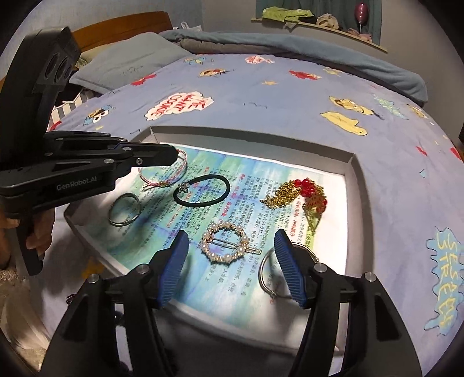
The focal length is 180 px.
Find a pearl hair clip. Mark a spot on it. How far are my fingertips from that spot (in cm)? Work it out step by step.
Where the fingertips would meet: at (231, 239), depth ≈ 12.9 cm
Pearl hair clip: at (240, 248), depth ≈ 14.4 cm
Forward = object depth − fingertip depth = 14.4 − 12.9 = 1.5 cm
Right of the fingertips ≈ 0.8 cm
Down from the fingertips ≈ 1.2 cm
Straight-line distance = √(forward² + right² + down²) = √(1.5² + 0.8² + 1.2²) = 2.1 cm
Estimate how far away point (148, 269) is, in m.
0.071
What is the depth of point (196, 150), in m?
0.241
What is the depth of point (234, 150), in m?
0.224
